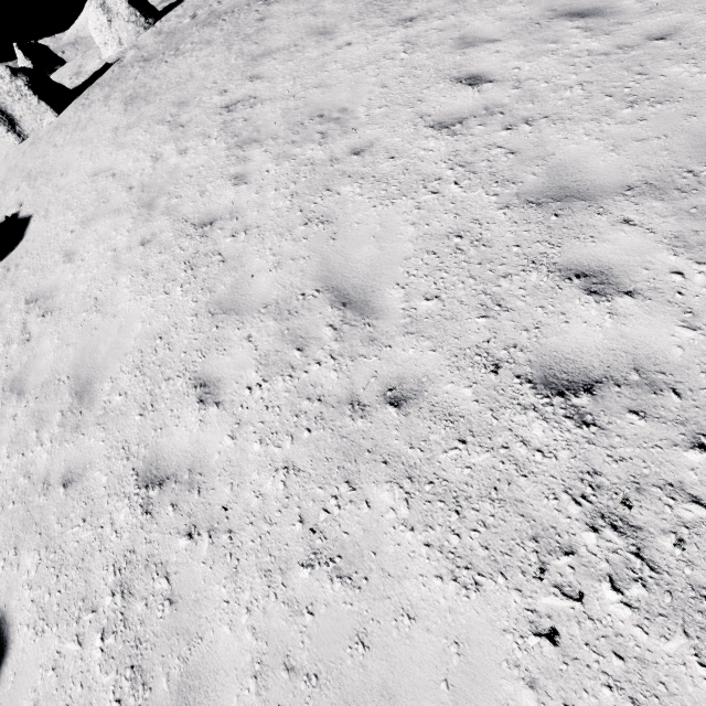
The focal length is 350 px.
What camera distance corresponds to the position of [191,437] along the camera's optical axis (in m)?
3.91

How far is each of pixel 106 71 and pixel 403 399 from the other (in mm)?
20630

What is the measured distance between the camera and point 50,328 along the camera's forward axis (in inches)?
246

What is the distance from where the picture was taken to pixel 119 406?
4.59 metres

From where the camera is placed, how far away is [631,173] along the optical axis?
12.0ft

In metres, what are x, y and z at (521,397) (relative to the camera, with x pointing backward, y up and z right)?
(-2.90, -0.37, 1.38)

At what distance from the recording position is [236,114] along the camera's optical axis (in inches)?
308

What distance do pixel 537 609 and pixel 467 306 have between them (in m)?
2.44

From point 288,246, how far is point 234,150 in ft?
11.6

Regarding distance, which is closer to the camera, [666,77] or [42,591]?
[42,591]

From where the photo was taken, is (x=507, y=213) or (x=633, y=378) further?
(x=507, y=213)

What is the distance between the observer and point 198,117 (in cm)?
855

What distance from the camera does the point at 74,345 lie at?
569 centimetres

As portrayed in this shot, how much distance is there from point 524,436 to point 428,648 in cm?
161

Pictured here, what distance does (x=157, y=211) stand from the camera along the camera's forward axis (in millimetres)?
6906

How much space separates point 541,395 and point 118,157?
11334 millimetres

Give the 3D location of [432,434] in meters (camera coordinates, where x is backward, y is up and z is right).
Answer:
(-3.00, -0.69, 0.68)

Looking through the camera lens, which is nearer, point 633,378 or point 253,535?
point 633,378

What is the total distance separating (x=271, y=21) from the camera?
10.3 metres

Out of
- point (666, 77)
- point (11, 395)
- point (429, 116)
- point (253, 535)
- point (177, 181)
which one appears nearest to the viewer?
point (253, 535)

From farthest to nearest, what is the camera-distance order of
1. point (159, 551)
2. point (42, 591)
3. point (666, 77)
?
point (666, 77) > point (42, 591) > point (159, 551)

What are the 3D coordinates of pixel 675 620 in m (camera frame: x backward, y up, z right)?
(-2.02, -1.53, 1.85)

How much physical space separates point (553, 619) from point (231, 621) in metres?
2.39
